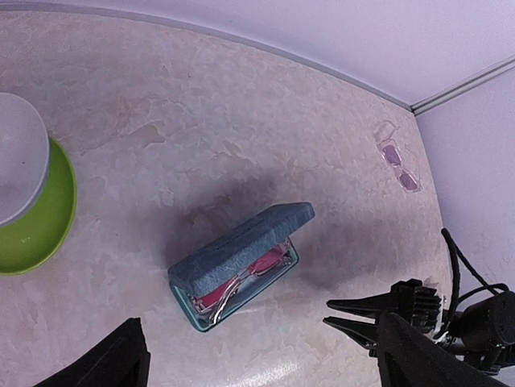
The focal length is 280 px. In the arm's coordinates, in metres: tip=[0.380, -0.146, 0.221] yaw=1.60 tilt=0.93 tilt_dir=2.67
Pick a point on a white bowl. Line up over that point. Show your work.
White bowl: at (24, 136)
Spot straight below the gripper: (149, 301)
Gap right in the image ≈ -0.147 m
Gap up in the image ≈ 0.132 m
Image right, in the arm's axes = (cos(yaw), sin(yaw)) = (cos(1.60), sin(1.60)) = (-0.029, 1.000)
Image up, in the arm's axes = (-sin(yaw), cos(yaw)) = (-1.000, -0.029)
Move = gap right · image right + gap up · image up = -0.147 · (-0.029, 1.000) + 0.132 · (-1.000, -0.029) = (-0.128, -0.151) m
Target = tip + move = (0.380, -0.146) + (-0.128, -0.151) = (0.252, -0.297) m
Distance to move = √((-0.128)² + (-0.151)²) = 0.198 m
Lined up before moving (within 0.02 m)? 0.198 ≥ 0.02, so no
